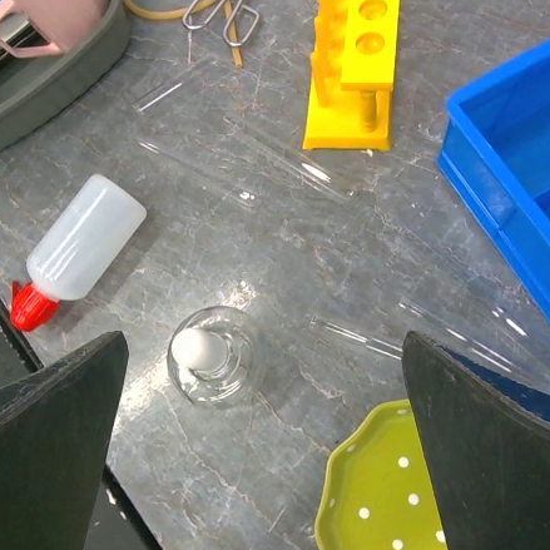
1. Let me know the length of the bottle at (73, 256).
The real-world length of the bottle at (73, 256) comes to approximately 0.150 m.
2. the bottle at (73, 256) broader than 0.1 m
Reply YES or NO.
NO
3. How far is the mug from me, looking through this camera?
The mug is at a depth of 0.441 m.
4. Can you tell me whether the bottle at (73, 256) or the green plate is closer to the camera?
The bottle at (73, 256) and the green plate differ in depth, and the closer of them is the green plate.
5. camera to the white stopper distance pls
The camera sees the white stopper at a depth of 0.313 m.
